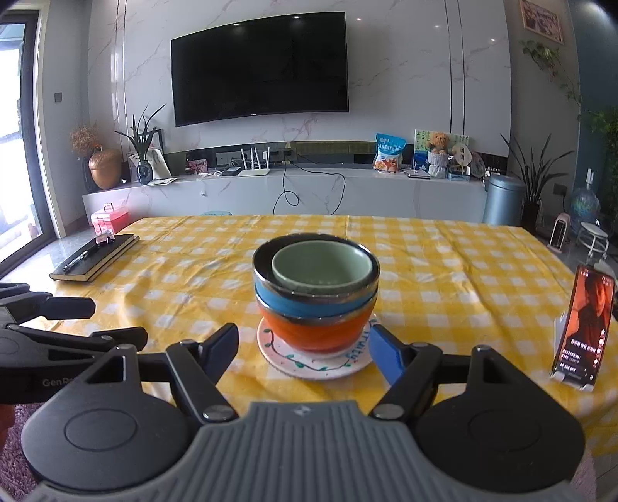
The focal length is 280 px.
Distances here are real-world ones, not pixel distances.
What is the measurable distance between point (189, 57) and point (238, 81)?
0.436 metres

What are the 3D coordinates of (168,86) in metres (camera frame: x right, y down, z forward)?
(-0.993, -1.264, 1.665)

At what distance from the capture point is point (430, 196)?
5.178 ft

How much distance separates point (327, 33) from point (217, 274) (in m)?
1.647

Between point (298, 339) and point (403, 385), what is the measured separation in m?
0.202

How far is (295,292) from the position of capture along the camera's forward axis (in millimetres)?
242

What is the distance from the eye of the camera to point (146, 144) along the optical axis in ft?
5.822

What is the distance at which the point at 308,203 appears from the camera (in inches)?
67.31

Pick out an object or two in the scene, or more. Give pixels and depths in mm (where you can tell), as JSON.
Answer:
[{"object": "green bowl", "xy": [323, 267], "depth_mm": 308}, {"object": "blue bowl", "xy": [309, 308], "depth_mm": 239}, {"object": "orange bowl", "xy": [312, 333], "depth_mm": 254}, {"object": "notebook", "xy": [95, 256], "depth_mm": 516}, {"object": "phone", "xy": [583, 328]}, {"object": "plate", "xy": [314, 361], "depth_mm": 292}]

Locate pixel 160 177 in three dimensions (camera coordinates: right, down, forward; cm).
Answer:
(-106.7, -61.6, 190.1)

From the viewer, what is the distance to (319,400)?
0.849ft

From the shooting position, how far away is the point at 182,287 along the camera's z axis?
0.446 metres

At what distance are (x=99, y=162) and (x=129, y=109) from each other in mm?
485

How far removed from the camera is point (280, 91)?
1560 millimetres

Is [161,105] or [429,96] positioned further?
[161,105]

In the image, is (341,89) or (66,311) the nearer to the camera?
(66,311)

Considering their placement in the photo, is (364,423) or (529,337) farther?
(529,337)

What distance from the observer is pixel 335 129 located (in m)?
1.717
